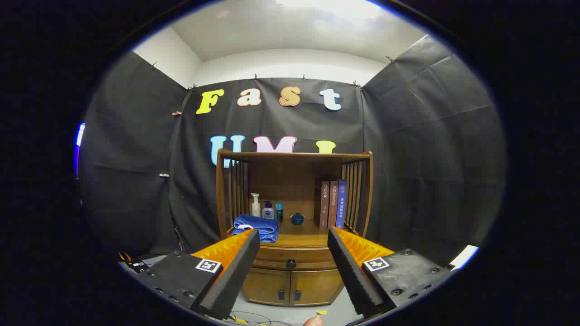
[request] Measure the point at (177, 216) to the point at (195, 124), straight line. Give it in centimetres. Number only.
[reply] 103.0
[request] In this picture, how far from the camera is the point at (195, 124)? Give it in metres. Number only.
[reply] 1.149
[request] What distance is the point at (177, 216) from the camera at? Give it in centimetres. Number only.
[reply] 101.0
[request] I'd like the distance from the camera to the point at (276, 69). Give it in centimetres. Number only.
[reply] 132.1
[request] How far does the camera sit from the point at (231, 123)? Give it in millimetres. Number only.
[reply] 1189
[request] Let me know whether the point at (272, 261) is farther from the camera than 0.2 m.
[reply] yes
